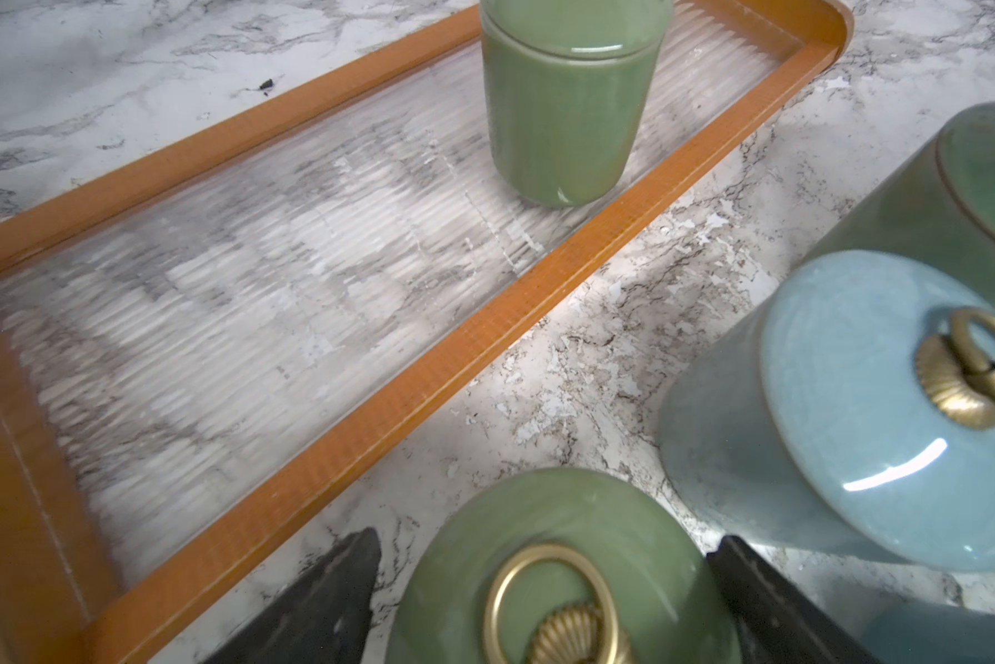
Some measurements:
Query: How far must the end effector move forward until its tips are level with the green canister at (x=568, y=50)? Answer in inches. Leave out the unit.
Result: 3.5
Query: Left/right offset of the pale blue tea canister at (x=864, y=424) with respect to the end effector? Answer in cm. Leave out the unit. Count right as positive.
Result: 7.2
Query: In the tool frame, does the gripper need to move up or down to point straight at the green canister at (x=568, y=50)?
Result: up
